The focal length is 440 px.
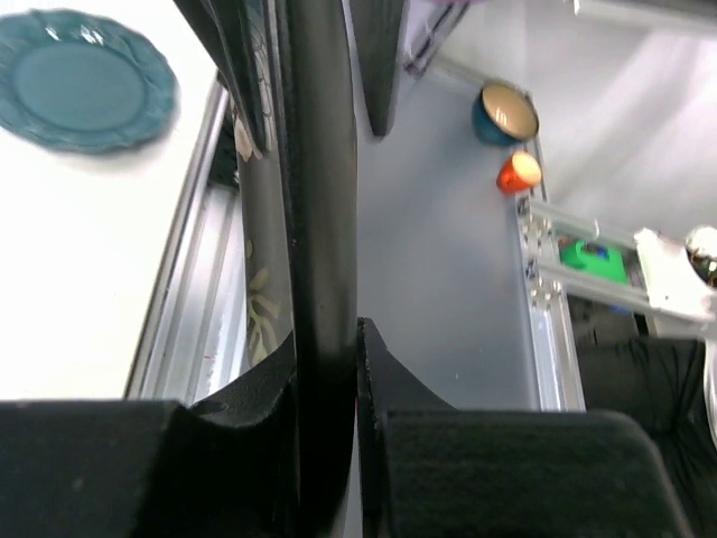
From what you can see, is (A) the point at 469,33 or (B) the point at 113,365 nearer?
(B) the point at 113,365

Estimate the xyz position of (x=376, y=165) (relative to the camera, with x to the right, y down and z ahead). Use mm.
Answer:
(30, -159, 656)

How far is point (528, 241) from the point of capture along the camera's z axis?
0.733 meters

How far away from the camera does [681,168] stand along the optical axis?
3.713 feet

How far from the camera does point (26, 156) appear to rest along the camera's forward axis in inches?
18.04

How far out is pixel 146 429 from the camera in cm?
3.4

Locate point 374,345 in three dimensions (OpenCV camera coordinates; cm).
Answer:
(0.5, 1.9, 11.2)

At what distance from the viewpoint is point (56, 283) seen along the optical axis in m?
0.424

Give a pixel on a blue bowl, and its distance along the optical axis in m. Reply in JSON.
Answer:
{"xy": [506, 116], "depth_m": 0.731}

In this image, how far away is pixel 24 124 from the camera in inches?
17.90

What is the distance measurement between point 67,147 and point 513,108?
0.661m

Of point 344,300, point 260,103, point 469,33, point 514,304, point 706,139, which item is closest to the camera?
point 344,300

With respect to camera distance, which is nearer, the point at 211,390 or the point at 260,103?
the point at 260,103

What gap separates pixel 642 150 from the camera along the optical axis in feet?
3.534

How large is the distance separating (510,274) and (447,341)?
179 millimetres

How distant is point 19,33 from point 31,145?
141mm

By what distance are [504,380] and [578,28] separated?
668 mm

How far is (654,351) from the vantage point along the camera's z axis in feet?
3.177
